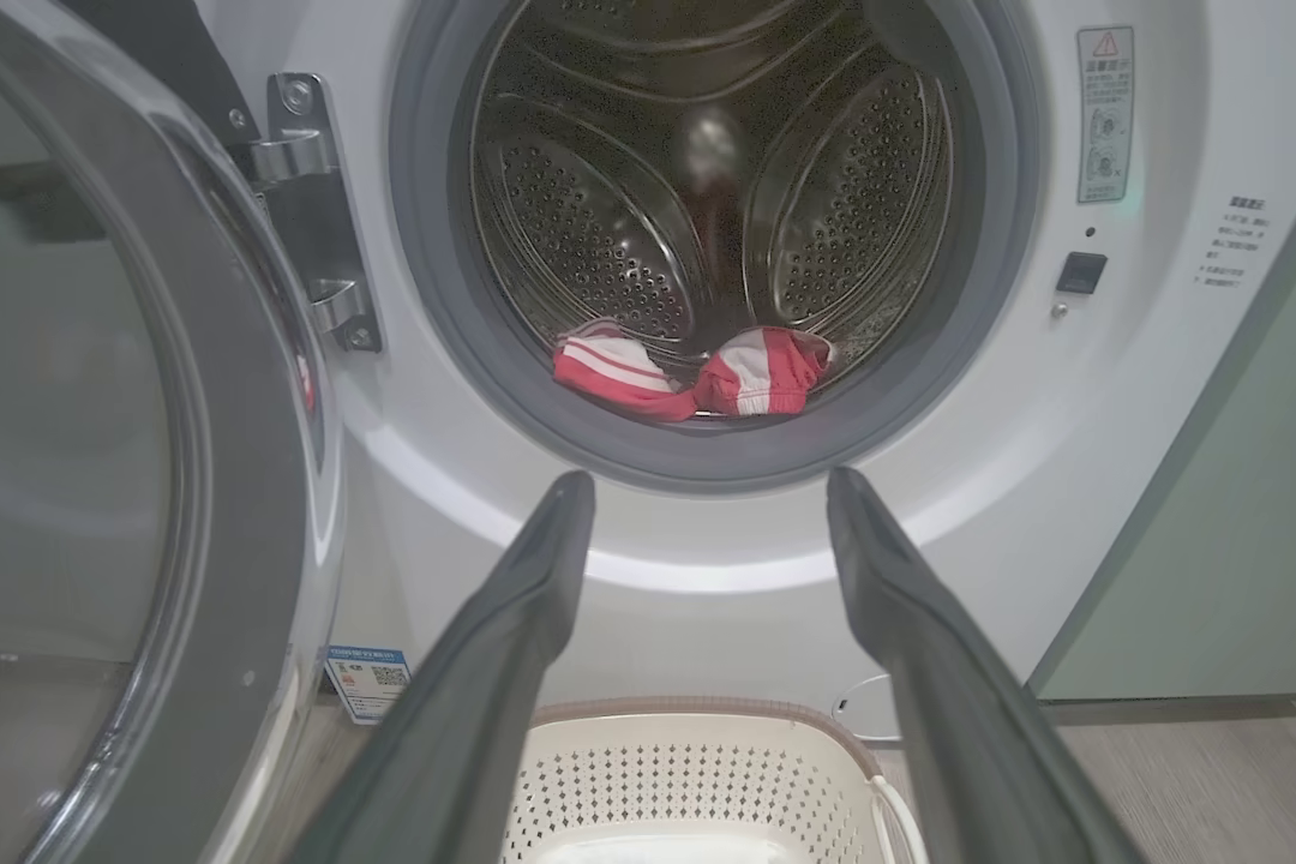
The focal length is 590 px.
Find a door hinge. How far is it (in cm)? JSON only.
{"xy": [307, 215], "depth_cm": 30.0}
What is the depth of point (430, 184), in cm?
30.2
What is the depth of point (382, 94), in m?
0.279
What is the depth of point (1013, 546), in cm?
43.1
